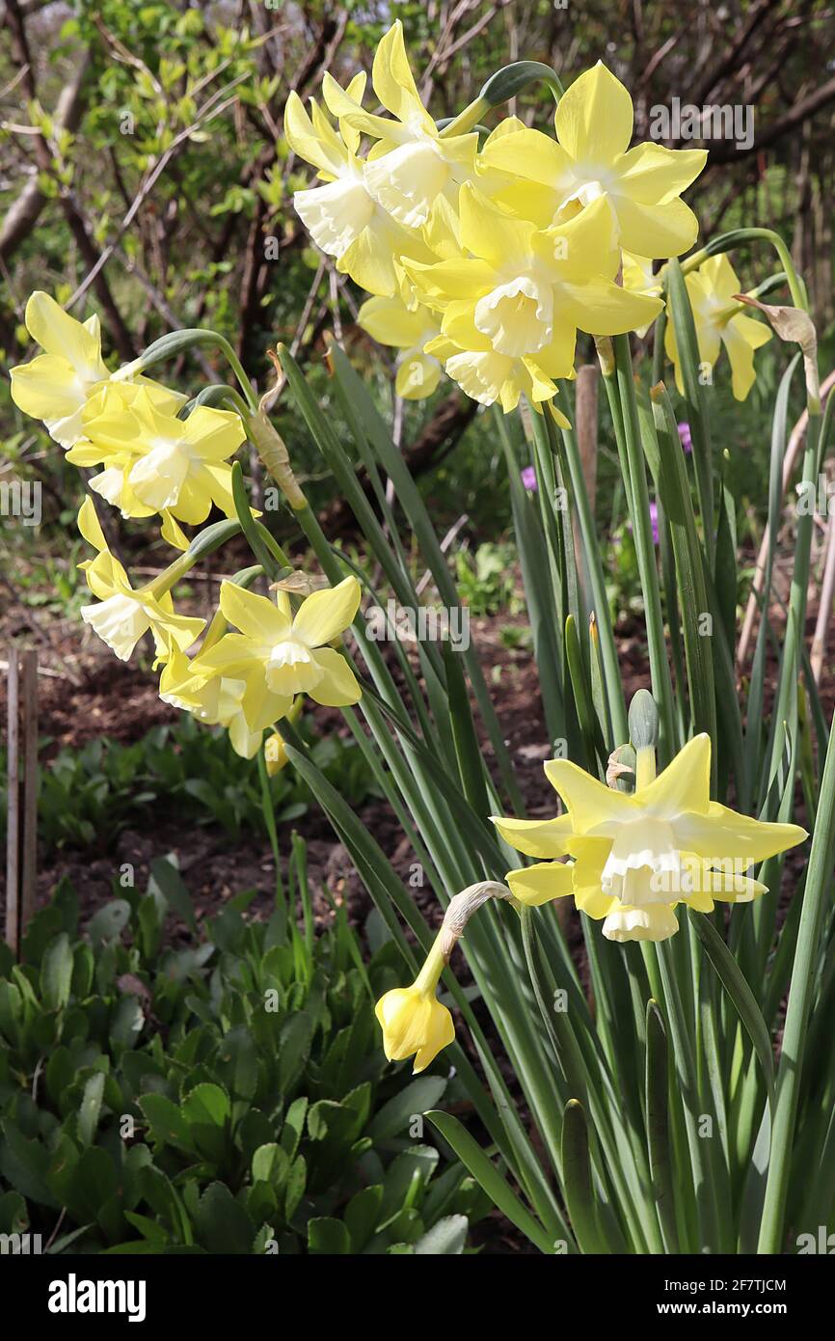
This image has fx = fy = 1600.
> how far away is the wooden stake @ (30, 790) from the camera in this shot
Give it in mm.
675
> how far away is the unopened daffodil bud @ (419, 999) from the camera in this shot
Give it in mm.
415
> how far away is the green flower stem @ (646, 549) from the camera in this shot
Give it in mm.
453
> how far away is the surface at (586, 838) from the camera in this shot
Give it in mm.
374
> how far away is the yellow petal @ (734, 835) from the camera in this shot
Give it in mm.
375
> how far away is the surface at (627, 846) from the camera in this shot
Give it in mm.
371
